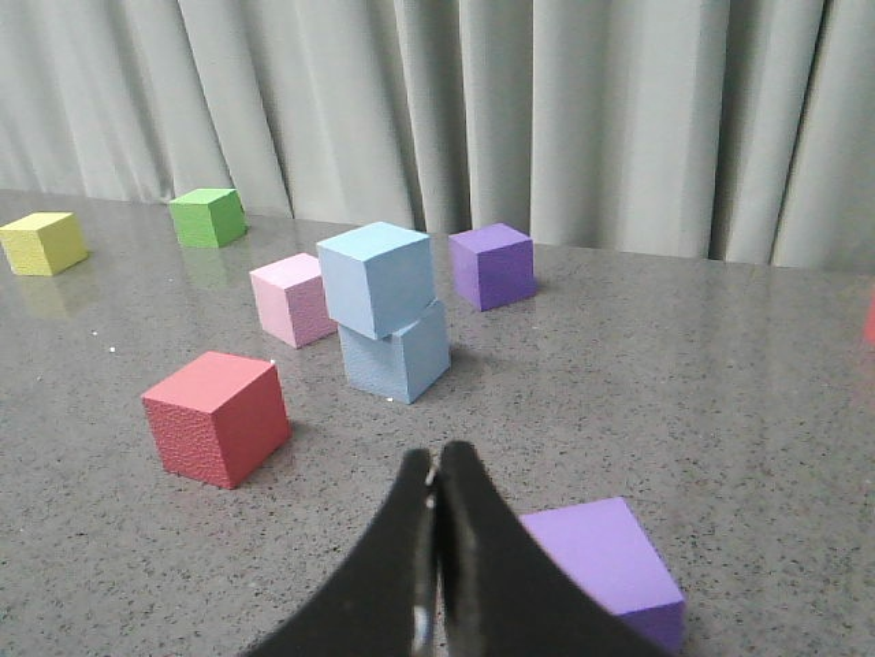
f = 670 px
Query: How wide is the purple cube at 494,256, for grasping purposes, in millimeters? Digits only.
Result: 79
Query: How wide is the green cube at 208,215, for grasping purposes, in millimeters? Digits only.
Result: 85
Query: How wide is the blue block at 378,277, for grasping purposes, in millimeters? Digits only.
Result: 80
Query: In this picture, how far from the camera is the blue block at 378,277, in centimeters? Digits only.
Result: 45.9
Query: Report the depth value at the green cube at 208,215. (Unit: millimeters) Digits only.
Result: 843
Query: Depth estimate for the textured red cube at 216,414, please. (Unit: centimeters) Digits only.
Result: 41.4
